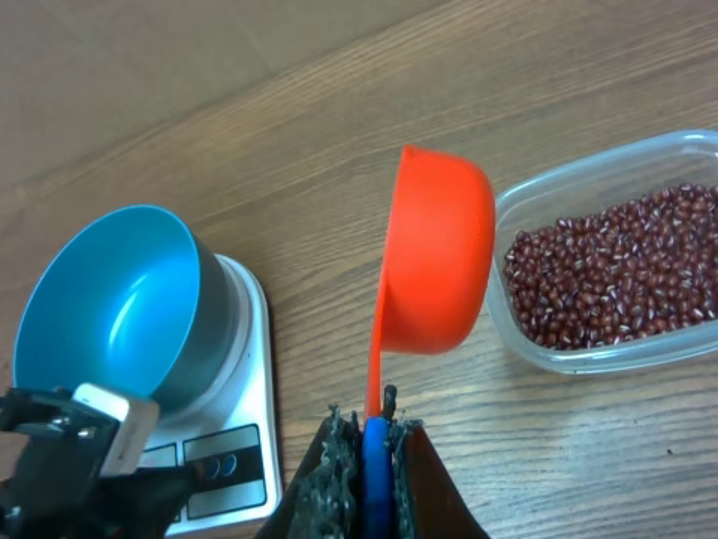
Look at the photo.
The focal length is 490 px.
<question>Say the depth of the blue bowl at 109,306.</question>
<answer>16.6 inches</answer>
<question>Which sits further from the lens, the beans at 631,270 or the scale at 256,360?</question>
<answer>the scale</answer>
<question>How far away does pixel 675,250 sit from the point where this was shot?</question>
<answer>10.6 inches</answer>
<question>Find the distance between the scale at 256,360 and the blue bowl at 109,306.</question>
<answer>5.7 inches</answer>
<question>How much distance separates the camera from pixel 295,234?</question>
<answer>17.4 inches</answer>
